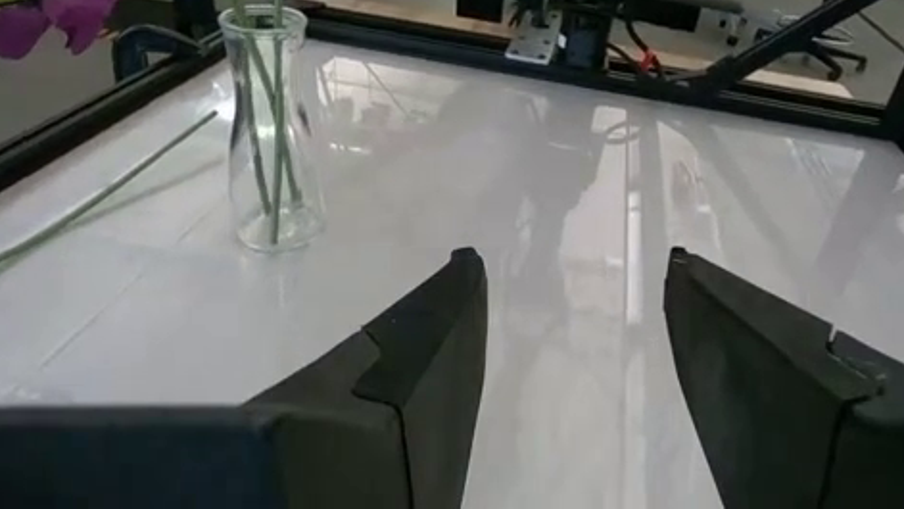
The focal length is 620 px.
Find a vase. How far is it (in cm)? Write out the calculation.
Position in the image: (273, 173)
Opposite edges: (259, 7), (281, 250)
Size in pixels = √((281 − 259)² + (250 − 7)²) = 244 px
Physical size ≈ 15.1 cm
Depth = focal length × physical size / size in pixels = 620 × 15.1 / 244 = 38.4 cm
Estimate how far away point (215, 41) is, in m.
0.633
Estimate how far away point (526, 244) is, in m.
0.439
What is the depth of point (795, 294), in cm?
43.0
